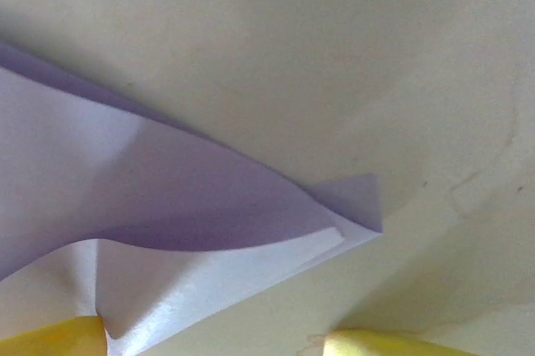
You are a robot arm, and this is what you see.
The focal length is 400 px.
Give me the side offset to the paper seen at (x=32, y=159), measured from the fingertips. (Unit: m) Reply in plain English. Answer: The lateral shift required before the jaws line up with the paper is 0.036 metres left.
Tell me the distance from the viewpoint to the paper. (Unit: m) Reply in plain English. Answer: The distance between the lens and the paper is 0.074 metres.
